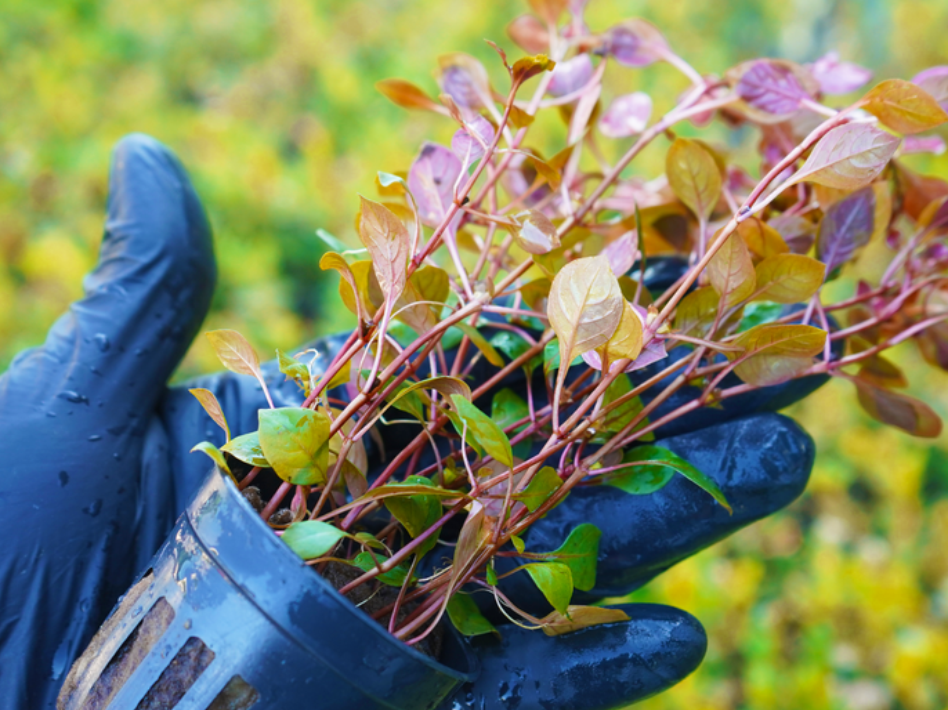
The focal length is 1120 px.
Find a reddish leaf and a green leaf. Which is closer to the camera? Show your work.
Reddish leaf: pixel (849, 156), depth ~ 16.1 cm
Green leaf: pixel (659, 473), depth ~ 18.4 cm
Compare the depths: 16.1 < 18.4
Answer: reddish leaf
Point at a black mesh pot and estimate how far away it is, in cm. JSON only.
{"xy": [234, 692], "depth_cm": 16.0}
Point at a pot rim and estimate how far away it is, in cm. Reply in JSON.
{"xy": [311, 578], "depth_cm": 15.5}
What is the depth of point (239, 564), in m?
0.158
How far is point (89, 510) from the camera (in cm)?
20.8
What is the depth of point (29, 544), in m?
0.203
